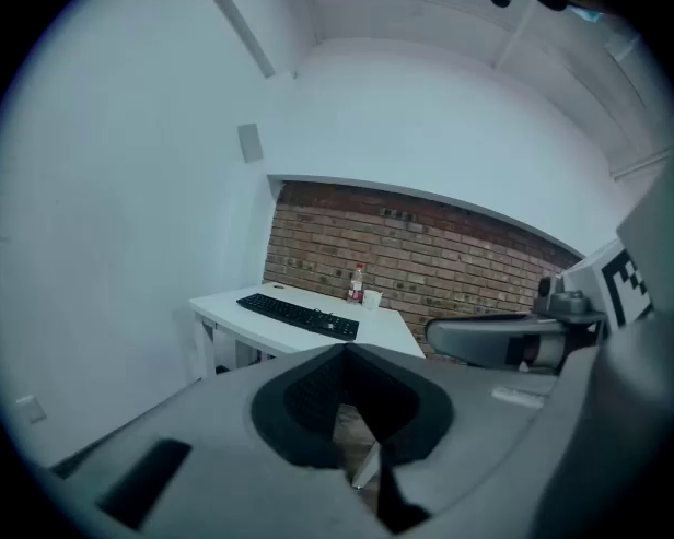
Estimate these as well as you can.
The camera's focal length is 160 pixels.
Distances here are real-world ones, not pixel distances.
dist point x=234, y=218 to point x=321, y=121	74.2 cm
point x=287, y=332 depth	45.4 cm
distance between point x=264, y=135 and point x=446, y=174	103.0 cm
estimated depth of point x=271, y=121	77.6 cm
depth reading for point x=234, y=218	82.1 cm
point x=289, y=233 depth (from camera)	101.7 cm
